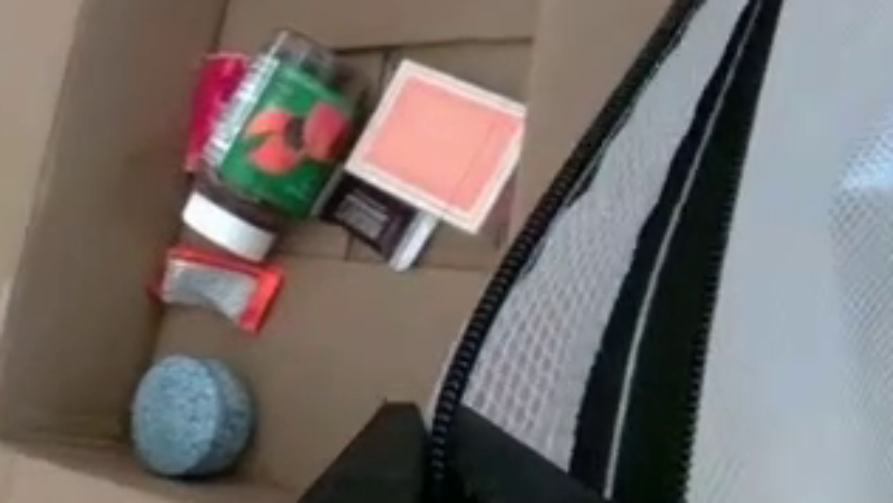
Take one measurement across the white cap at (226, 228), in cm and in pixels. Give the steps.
Actual size ~ 5.0 cm
Endpoints: (185, 206), (267, 251)
Size in pixels = sqrt((267 - 185)**2 + (251 - 206)**2) = 94 px
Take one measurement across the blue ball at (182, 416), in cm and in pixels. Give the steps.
Actual size ~ 6.6 cm
Endpoints: (131, 416), (252, 416)
Size in pixels = 252 - 131 = 121 px
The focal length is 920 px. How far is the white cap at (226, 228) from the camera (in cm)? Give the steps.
Distance = focal length * actual size / size in pixels = 920 * 5.0 / 94 = 48.9 cm
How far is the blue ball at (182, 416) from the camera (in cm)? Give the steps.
Distance = focal length * actual size / size in pixels = 920 * 6.6 / 121 = 50.2 cm
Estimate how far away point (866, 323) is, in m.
0.285
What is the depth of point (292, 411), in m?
0.487
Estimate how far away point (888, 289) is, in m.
0.286
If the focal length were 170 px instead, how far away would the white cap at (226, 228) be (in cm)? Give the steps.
Distance = focal length * actual size / size in pixels = 170 * 5.0 / 94 = 9.0 cm
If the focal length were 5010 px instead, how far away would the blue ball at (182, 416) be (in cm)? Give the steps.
Distance = focal length * actual size / size in pixels = 5010 * 6.6 / 121 = 273.3 cm
